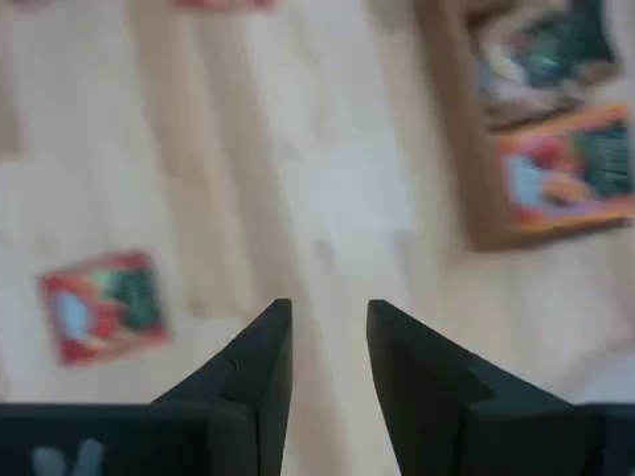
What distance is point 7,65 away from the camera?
0.966 feet

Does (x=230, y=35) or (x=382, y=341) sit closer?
(x=382, y=341)

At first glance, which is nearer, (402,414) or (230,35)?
(402,414)

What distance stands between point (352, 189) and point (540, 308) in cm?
16.2

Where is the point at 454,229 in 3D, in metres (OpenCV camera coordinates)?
(0.099, -0.006, 0.320)

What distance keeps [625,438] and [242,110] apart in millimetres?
305

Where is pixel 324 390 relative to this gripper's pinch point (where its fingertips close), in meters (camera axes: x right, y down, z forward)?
(0.001, 0.088, 0.192)

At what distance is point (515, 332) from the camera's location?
319 mm

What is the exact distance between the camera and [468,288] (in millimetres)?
318

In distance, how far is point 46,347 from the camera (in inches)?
11.13

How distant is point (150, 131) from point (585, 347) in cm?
35.2

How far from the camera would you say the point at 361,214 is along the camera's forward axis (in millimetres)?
314

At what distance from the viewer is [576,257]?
1.077 feet

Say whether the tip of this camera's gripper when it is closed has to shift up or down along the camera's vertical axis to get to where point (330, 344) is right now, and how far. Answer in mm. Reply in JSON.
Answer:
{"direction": "down", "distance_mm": 56}

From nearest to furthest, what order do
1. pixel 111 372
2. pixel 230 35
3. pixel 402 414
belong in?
pixel 402 414 → pixel 111 372 → pixel 230 35

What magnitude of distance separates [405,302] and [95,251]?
0.728 ft

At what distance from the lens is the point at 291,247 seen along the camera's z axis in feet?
1.006

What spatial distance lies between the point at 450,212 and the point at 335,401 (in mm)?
159

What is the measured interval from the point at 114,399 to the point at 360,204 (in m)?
0.220

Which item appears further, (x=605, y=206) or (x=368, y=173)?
(x=368, y=173)

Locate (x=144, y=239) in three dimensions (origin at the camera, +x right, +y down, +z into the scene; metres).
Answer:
(-0.122, 0.001, 0.296)

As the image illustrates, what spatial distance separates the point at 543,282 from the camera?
1.063ft

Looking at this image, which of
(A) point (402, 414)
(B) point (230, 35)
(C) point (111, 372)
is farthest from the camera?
(B) point (230, 35)

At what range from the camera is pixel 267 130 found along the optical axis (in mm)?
311

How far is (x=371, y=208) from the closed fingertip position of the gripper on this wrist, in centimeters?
21.2

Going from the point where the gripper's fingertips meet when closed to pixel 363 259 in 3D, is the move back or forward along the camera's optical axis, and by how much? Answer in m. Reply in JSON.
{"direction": "forward", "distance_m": 0.202}

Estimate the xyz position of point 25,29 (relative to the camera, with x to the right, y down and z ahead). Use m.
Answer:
(-0.212, -0.152, 0.298)
